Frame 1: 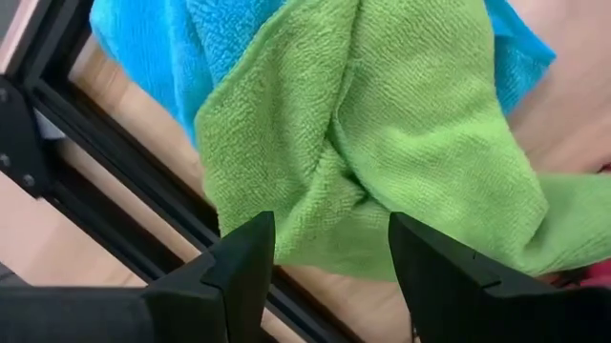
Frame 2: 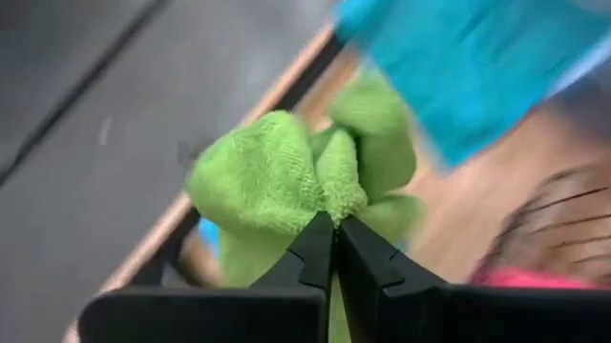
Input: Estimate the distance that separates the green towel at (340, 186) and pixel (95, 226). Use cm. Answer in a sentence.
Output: I'd say 168.1 cm.
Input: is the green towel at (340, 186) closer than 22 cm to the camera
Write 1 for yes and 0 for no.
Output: 1
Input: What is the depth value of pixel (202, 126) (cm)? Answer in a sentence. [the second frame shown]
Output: It's about 144.5 cm away.
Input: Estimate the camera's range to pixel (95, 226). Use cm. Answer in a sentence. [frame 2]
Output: It's roughly 143.5 cm from the lens.
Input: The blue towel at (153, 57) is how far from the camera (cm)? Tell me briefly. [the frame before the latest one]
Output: Around 16.0 cm.
